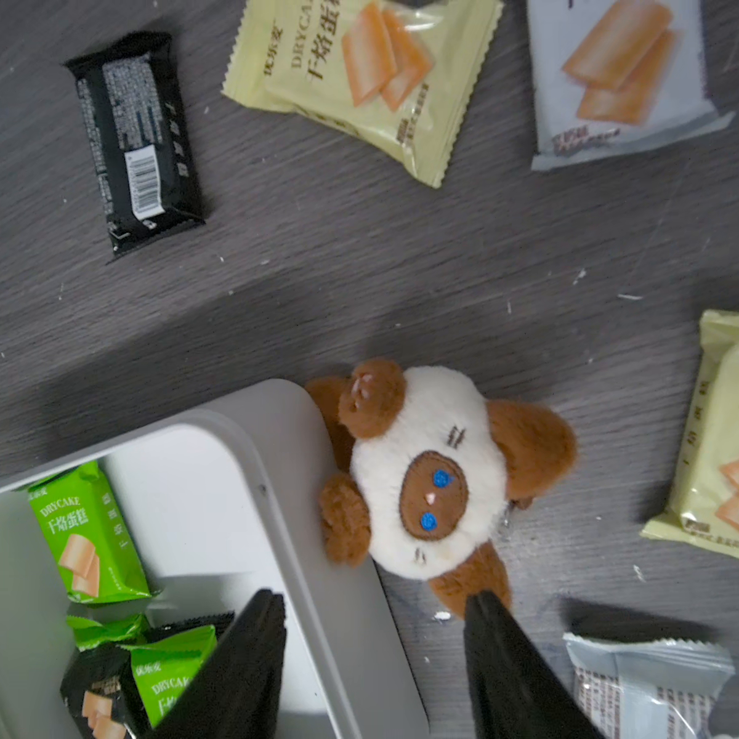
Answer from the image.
Looking at the black packet at pixel (126, 78), how wide is it? Report lengths in mm. Number only.
42
Please report the distance between the lens and the white packet at pixel (614, 52). Report lengths in mm. Number only.
123
